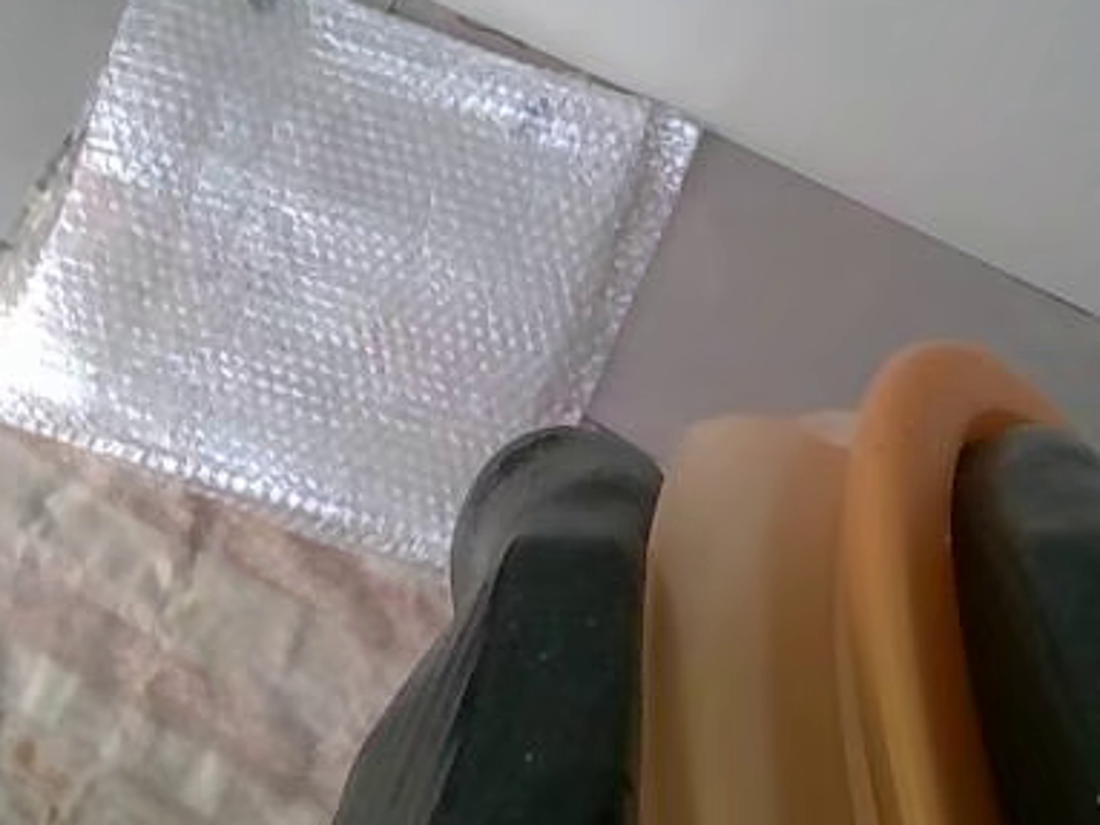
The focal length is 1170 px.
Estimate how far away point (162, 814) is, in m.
0.643
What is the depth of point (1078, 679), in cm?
6.5
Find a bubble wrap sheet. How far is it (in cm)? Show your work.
Position in the image: (340, 254)
Edges: (66, 166), (603, 363)
Span in the image = sqrt((603 - 66)^2 + (363 - 166)^2) = 572 px
Real span: about 31.7 cm
Depth = focal length * real span / span in the image = 1170 * 31.7 / 572 = 64.8 cm
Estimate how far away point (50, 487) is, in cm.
64.0
